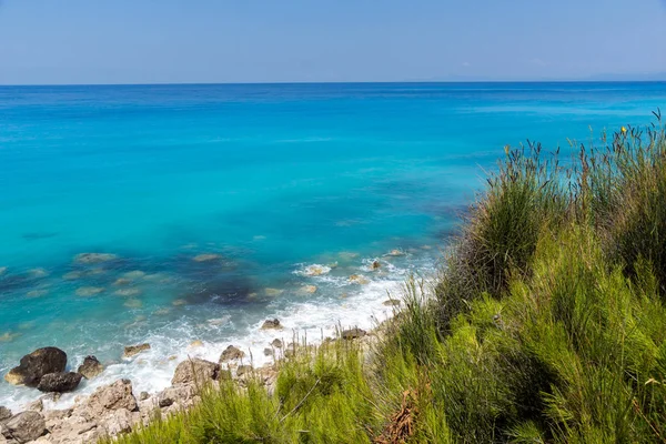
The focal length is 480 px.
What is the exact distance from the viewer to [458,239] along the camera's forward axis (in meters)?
7.52

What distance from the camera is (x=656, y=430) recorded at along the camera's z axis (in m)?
2.80

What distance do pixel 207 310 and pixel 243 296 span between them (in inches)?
41.2

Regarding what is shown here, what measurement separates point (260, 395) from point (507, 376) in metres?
2.31

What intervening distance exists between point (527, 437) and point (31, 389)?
8.74 m

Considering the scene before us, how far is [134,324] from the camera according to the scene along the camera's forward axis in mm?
11055

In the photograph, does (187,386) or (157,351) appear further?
(157,351)

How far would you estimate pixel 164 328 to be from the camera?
10.9 metres

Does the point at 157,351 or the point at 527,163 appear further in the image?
the point at 157,351

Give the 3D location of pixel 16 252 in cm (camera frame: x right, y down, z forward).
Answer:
(-1062, 102, 1625)

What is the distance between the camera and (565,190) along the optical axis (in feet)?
25.1

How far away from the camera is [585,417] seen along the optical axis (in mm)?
2820

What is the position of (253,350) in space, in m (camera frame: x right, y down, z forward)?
(-1.61, 2.59, 9.80)

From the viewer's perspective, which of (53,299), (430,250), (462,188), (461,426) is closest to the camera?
(461,426)

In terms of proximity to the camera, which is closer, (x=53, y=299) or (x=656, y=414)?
(x=656, y=414)

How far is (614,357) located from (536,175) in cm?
469

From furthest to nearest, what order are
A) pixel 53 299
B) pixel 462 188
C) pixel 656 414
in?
1. pixel 462 188
2. pixel 53 299
3. pixel 656 414

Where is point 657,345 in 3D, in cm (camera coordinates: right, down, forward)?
(228, 87, 340)

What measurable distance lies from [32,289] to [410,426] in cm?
1292

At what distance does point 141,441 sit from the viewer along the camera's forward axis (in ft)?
14.3

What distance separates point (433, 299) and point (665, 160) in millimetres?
3200

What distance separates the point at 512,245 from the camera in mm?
6645

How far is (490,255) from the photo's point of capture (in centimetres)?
666
